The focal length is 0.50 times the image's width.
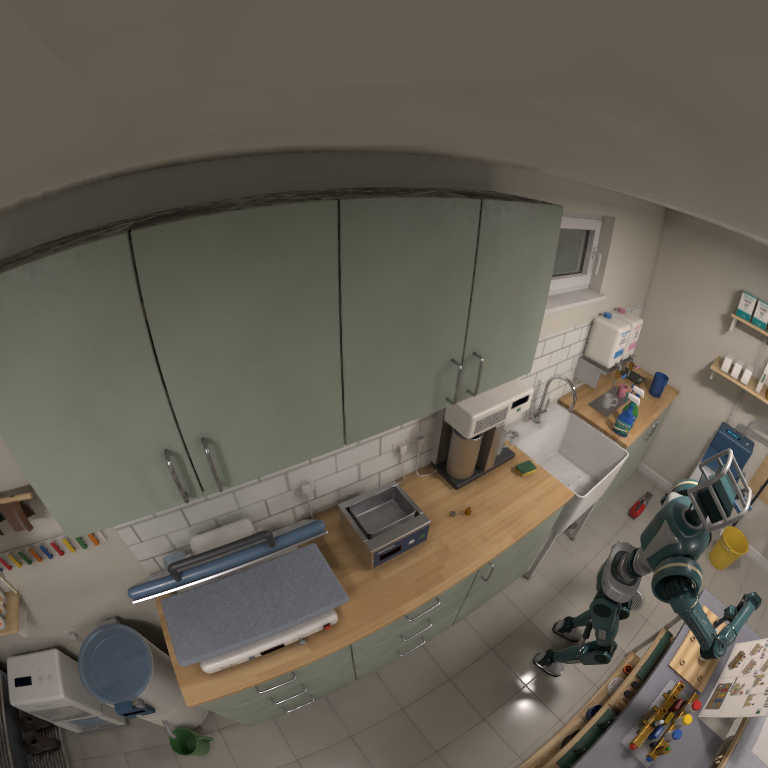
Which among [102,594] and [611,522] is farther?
[611,522]

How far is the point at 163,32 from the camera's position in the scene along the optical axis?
0.042 meters

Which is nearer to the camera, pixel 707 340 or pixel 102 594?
pixel 102 594

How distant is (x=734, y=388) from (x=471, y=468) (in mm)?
2241

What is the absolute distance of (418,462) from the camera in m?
1.725

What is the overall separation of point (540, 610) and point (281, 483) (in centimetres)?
177.1

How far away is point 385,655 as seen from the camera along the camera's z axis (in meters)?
1.434

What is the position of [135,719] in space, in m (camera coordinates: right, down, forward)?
(-1.329, 1.794, 1.150)

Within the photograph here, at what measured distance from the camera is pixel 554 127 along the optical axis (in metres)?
0.163

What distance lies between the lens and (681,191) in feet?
1.115

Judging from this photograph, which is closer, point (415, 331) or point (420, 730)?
point (415, 331)

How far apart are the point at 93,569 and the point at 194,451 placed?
91.5 cm

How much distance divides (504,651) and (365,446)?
4.869 feet

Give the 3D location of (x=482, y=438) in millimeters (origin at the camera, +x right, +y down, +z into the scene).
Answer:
(441, 244, 1655)

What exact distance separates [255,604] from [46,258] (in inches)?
44.47

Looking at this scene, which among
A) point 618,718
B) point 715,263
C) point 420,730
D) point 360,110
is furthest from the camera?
point 715,263

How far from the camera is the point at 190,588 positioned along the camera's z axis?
109.9 centimetres

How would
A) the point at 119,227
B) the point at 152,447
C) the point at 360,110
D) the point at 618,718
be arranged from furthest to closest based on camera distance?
the point at 618,718
the point at 152,447
the point at 119,227
the point at 360,110

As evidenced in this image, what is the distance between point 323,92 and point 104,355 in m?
0.619

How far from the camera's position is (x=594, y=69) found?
6.0 cm

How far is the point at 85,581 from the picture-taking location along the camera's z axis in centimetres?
100.3

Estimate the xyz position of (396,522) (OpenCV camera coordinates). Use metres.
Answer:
(0.045, 0.501, 1.318)

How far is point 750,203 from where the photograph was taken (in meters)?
0.183
